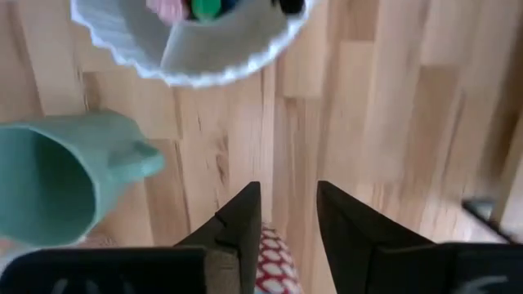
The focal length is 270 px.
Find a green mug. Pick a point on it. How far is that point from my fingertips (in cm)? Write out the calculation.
Where the fingertips would meet: at (292, 193), depth ≈ 10.9 cm
Green mug: at (47, 193), depth ≈ 21.5 cm
Ahead = object depth - fingertip depth = 21.5 - 10.9 = 10.6 cm
Right of the fingertips ≈ -19.0 cm
Down from the fingertips ≈ 1.8 cm
Total distance = √(ahead² + right² + down²) = √(10.6² + (-19.0)² + 1.8²) = 21.8 cm
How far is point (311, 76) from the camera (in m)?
0.24
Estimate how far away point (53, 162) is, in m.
0.23
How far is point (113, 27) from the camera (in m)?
0.13
